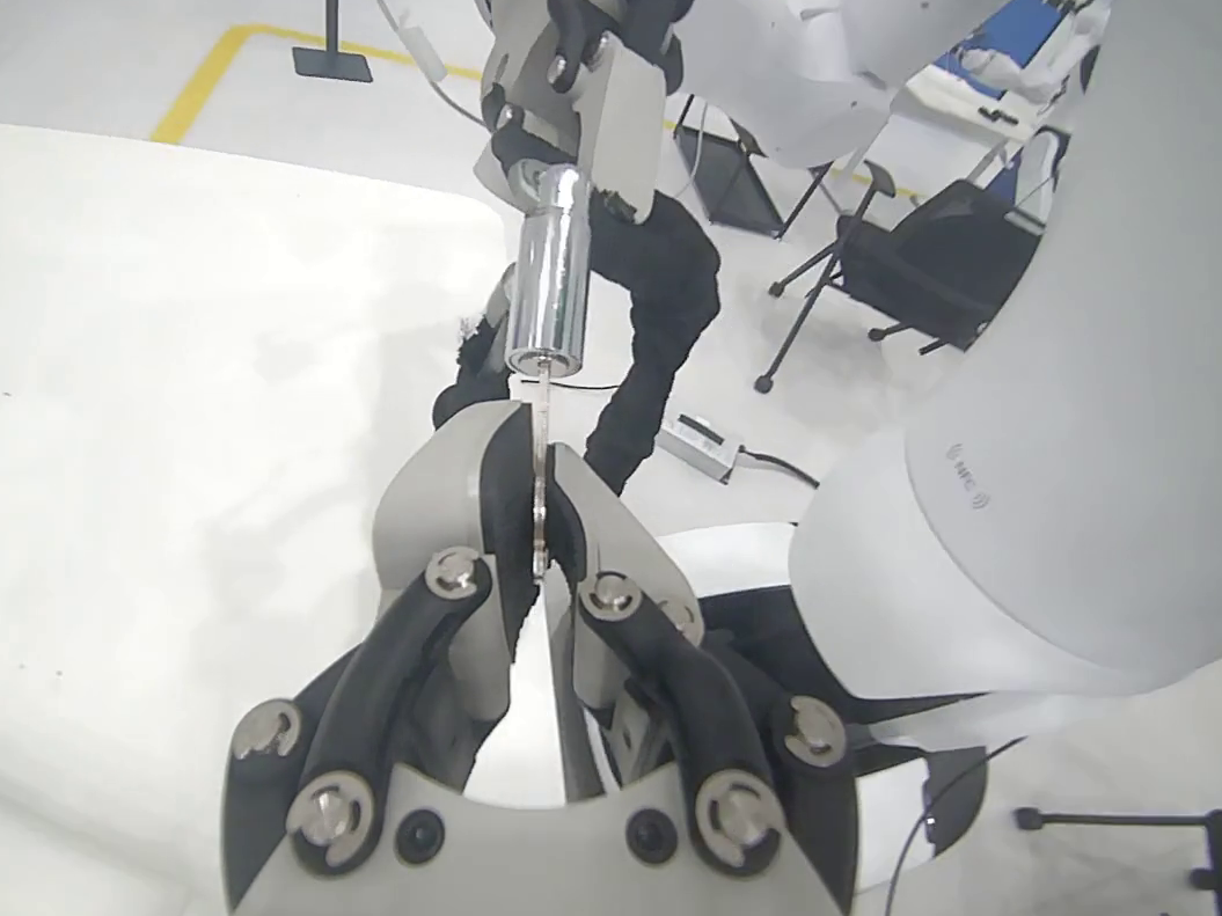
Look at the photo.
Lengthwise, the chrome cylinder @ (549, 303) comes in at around 0.05 metres.
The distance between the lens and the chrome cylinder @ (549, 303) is 0.12 metres.
